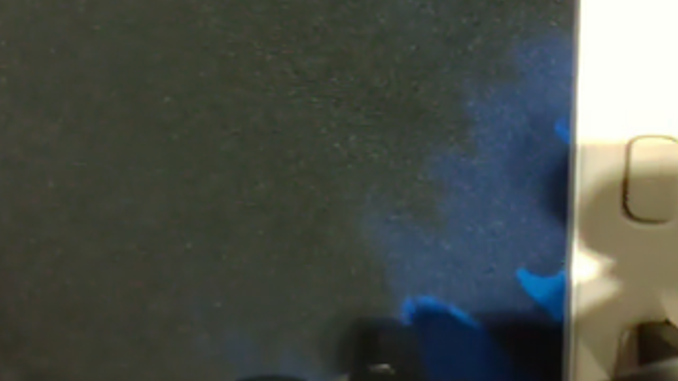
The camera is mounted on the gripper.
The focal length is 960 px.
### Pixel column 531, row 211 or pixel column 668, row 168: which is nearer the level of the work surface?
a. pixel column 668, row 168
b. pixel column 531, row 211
b

